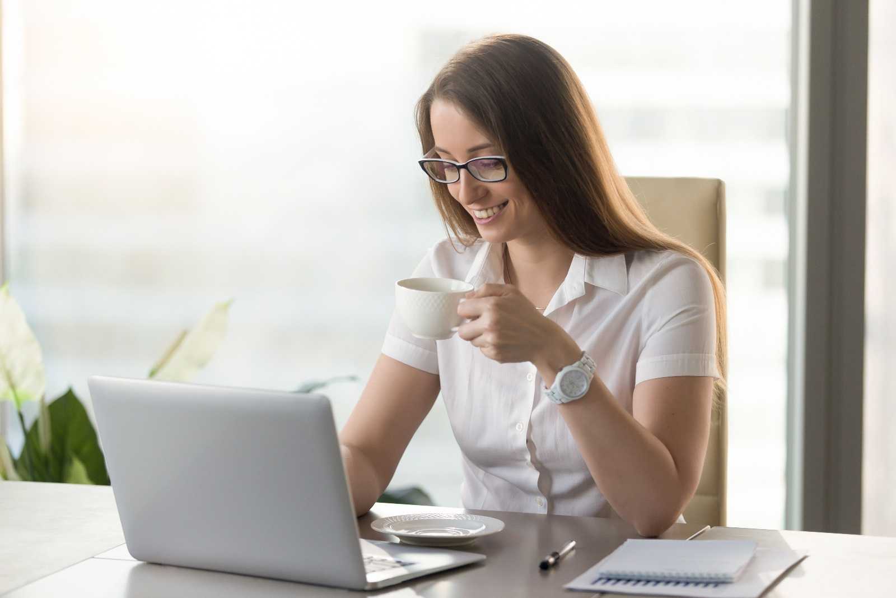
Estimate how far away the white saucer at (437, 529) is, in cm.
316.3
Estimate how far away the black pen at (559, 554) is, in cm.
304.7
